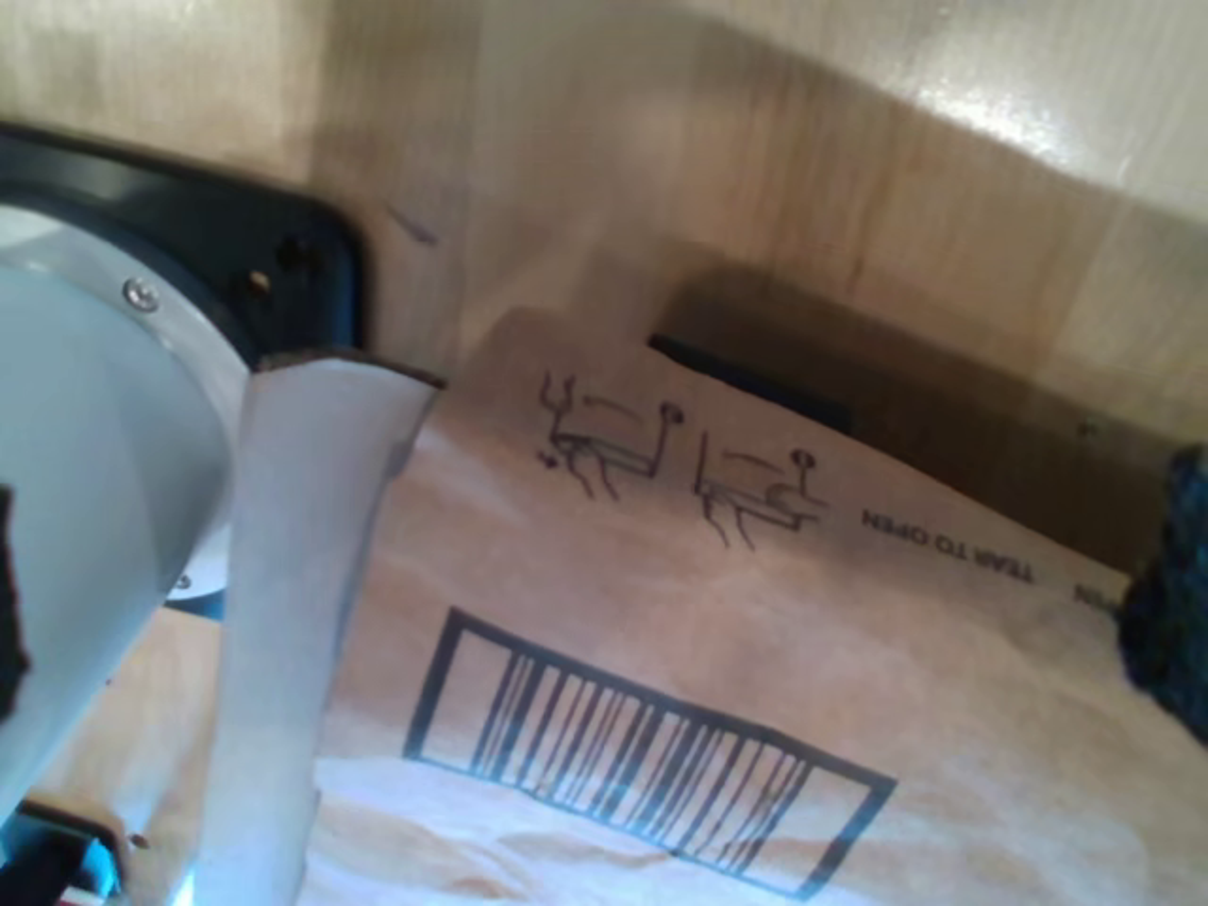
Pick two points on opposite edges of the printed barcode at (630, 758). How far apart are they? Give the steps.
True span ≈ 7.5 cm
Opposite edges: (426, 681), (853, 843)
Span in the image = √((853 − 426)² + (843 − 681)²) = 457 px
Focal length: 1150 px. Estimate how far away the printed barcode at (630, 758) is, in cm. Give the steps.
Depth = focal length × true span ÷ span in the image = 1150 × 7.5 ÷ 457 = 18.9 cm
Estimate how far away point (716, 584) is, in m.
0.173
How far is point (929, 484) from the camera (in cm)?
18.7
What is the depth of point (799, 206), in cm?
23.9
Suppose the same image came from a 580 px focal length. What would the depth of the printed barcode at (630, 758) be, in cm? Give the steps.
Depth = focal length × true span ÷ span in the image = 580 × 7.5 ÷ 457 = 9.5 cm
